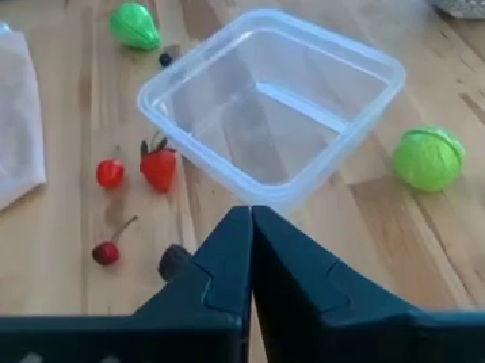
- fingertip-to-strawberry near column 157, row 163 distance: 28cm
- the green pear near column 133, row 27 from fingertips, gripper axes: 10cm left, 1cm up, 43cm forward
- gripper advance to level with the green ball near column 428, row 153: 21cm
- forward distance from fingertips along the approach axis to the small red tomato near column 110, row 168: 26cm
- the small red tomato near column 110, row 168 lateral side relative to the gripper: Left
